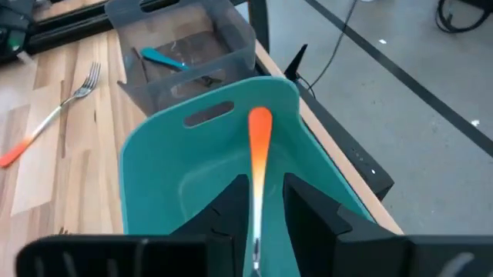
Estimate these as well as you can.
Operator: Q: lateral offset of the orange-handled fork at pixel 19,150 from the end effector's fingertips. Reply in plain English.
Robot: Lining my fingers up with the orange-handled fork at pixel 19,150 takes a sideways move of 286 mm left.
Operator: What's the sideways correction so the jaws line up with the blue handle at pixel 149,53? Reply in plain English.
Robot: Taken left-right from the claw, the blue handle at pixel 149,53 is located 151 mm left.
Operator: How far is the teal bin at pixel 180,157 from where the fingertips are? Reply in plain English.
Robot: The distance from the fingertips to the teal bin at pixel 180,157 is 142 mm.
Operator: What forward advance puts the fingertips level with the orange-handled fork at pixel 19,150? Reply in plain English.
Robot: To be level with the orange-handled fork at pixel 19,150, the gripper must still advance 182 mm.
Operator: gripper pushed 600 mm where it points... still short of the blue handle at pixel 149,53?
Robot: no
Operator: In camera terms, does the TCP go up or down to point at the blue handle at pixel 149,53? Reply in plain English.
Robot: In the camera picture, the vertical way to aim at the blue handle at pixel 149,53 is up.
